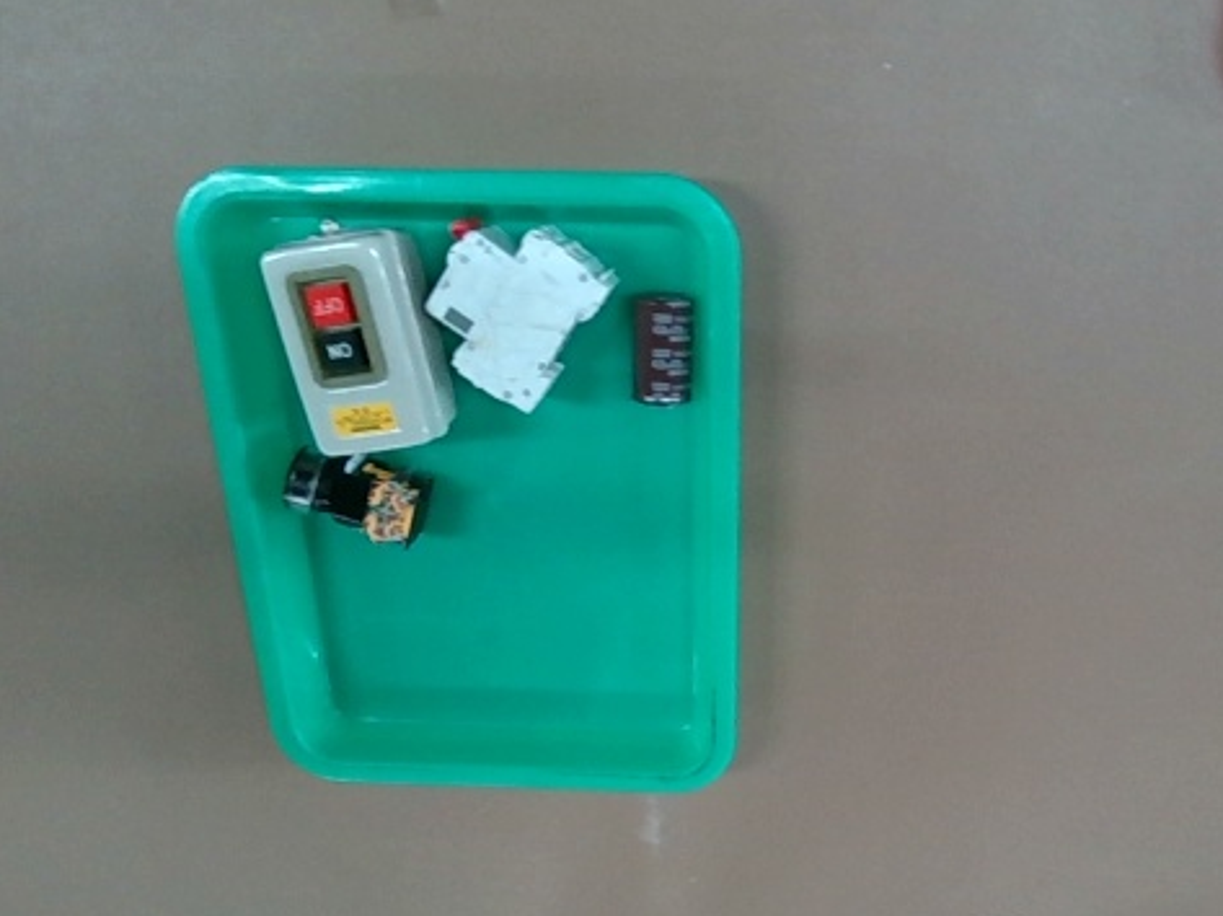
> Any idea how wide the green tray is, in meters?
0.261 m
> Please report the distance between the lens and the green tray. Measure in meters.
0.571 m
